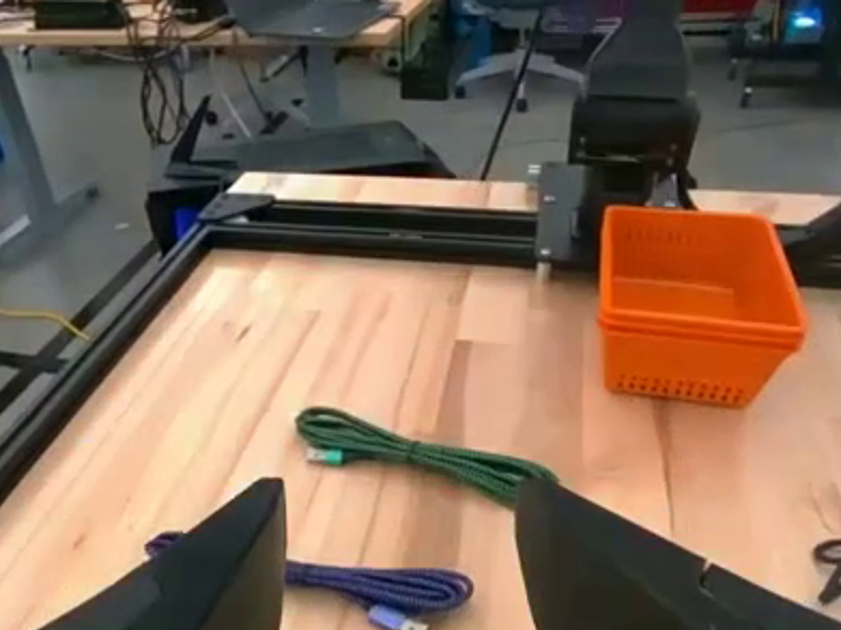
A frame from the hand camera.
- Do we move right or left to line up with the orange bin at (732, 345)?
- Right
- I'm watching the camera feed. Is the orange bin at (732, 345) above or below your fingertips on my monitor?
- Above
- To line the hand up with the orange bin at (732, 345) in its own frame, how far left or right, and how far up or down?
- Right 221 mm; down 59 mm
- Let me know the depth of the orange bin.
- 415 mm
